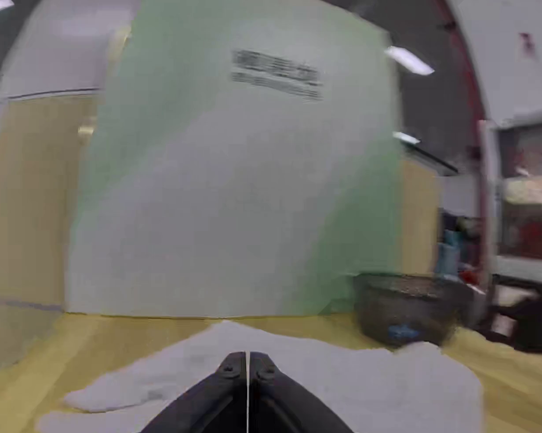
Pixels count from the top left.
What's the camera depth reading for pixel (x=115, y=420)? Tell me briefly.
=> It's roughly 185 mm from the lens.
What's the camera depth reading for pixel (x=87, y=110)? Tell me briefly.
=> It's roughly 567 mm from the lens.
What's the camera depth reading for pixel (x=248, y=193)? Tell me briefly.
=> It's roughly 721 mm from the lens.
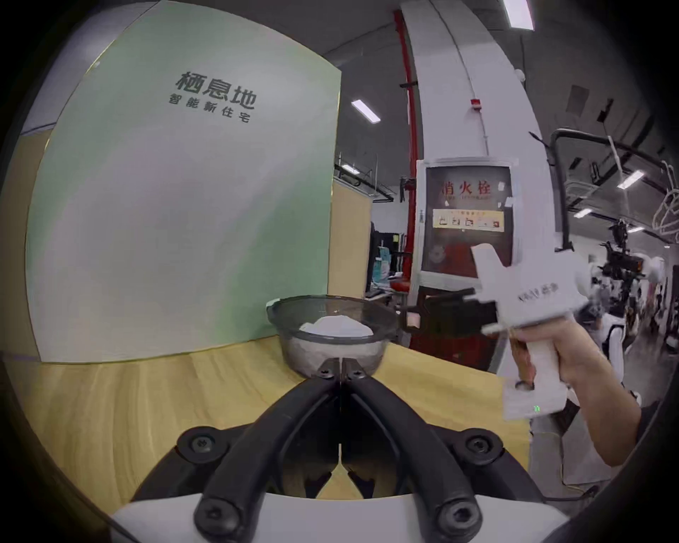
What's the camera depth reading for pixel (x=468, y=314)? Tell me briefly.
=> It's roughly 188 mm from the lens.
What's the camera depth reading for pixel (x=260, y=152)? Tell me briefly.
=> It's roughly 568 mm from the lens.
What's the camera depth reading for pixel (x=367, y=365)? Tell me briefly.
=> It's roughly 448 mm from the lens.
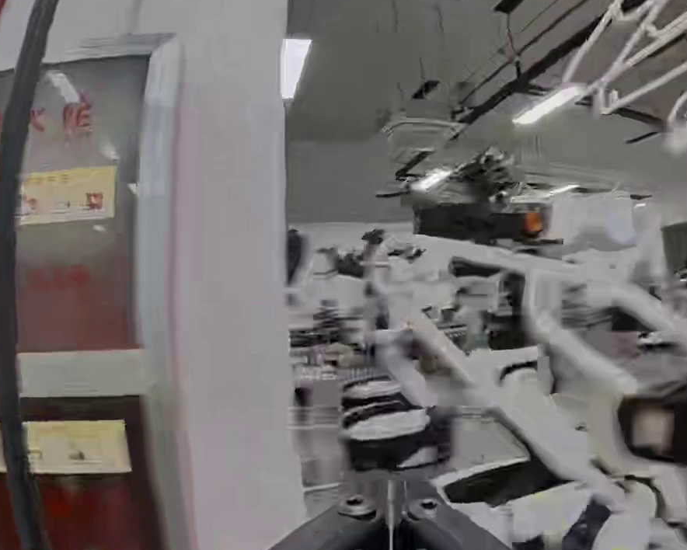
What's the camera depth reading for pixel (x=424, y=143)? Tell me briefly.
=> It's roughly 5981 mm from the lens.
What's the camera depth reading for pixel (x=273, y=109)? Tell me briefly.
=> It's roughly 1215 mm from the lens.
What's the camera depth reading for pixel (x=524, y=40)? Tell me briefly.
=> It's roughly 4540 mm from the lens.
